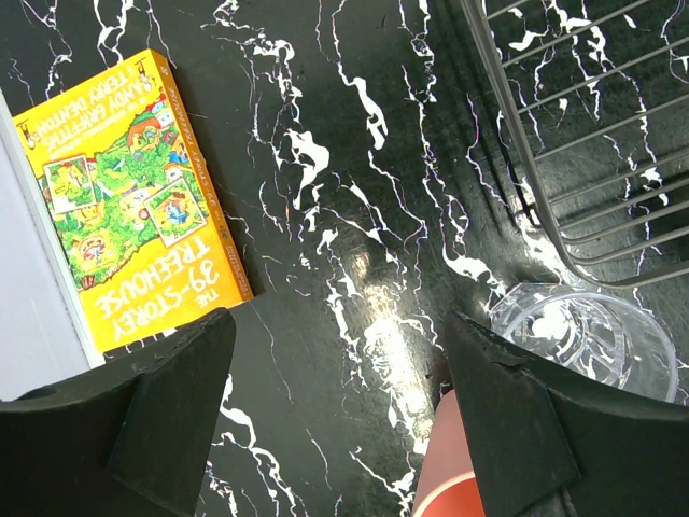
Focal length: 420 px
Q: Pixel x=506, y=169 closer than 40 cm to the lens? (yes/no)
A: yes
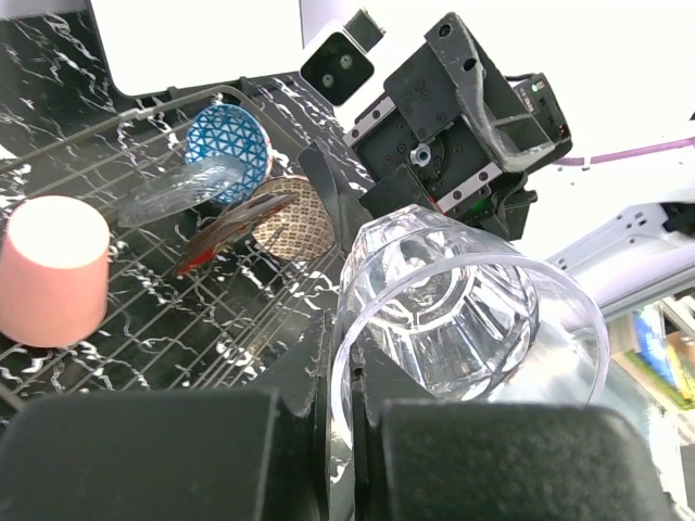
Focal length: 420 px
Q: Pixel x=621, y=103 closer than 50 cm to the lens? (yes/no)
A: no
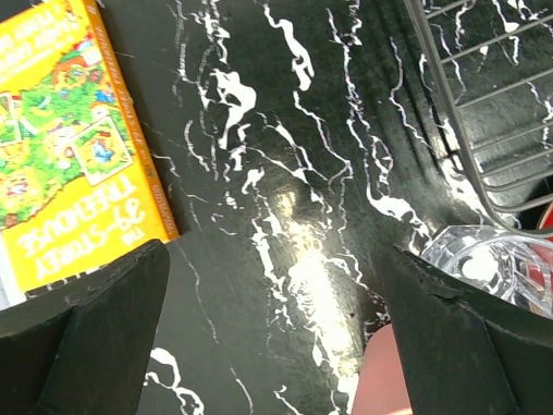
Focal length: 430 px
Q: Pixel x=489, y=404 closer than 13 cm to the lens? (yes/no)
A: yes
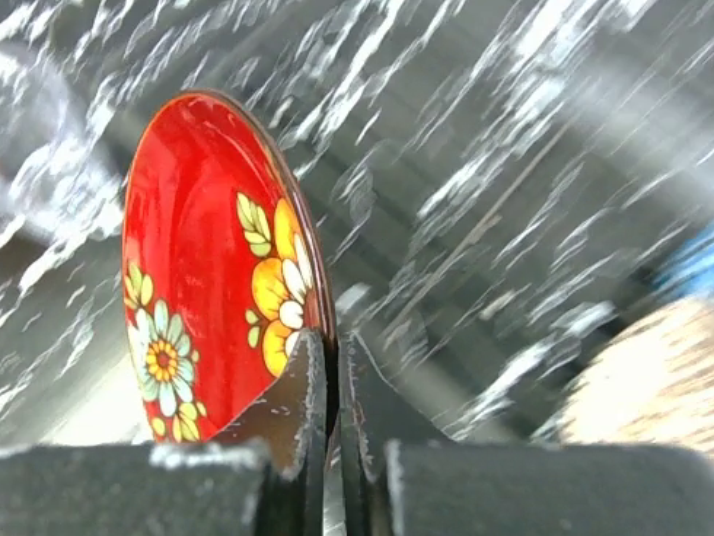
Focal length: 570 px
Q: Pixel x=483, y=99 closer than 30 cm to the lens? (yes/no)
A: no
